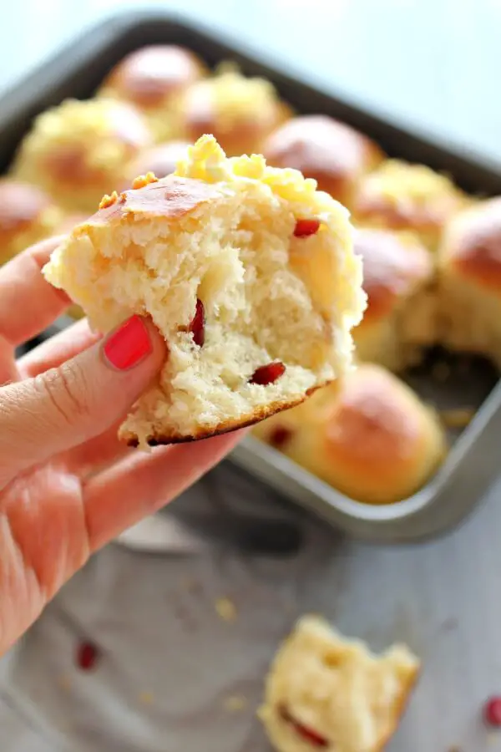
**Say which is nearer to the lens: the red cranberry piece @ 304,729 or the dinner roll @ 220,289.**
dinner roll

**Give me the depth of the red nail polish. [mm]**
266

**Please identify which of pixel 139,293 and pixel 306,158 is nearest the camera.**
pixel 139,293

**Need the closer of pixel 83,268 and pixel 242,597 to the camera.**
pixel 83,268

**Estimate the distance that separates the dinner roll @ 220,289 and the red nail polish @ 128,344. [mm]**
26

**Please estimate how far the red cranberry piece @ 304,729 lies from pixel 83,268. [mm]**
164

